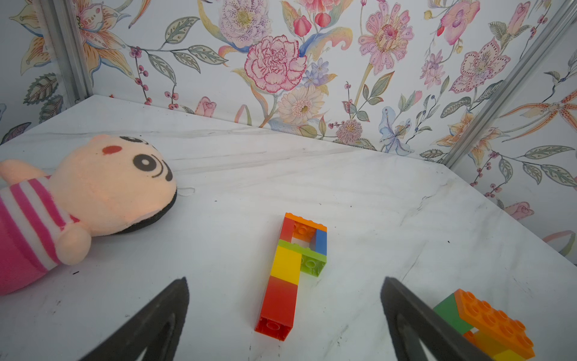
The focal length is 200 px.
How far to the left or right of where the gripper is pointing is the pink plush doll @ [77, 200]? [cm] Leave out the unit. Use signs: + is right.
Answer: -18.8
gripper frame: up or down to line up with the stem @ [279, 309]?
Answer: down
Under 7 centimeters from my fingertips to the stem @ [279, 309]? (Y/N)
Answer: N.
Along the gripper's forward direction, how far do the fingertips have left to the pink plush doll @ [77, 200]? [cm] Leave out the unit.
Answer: 9.1
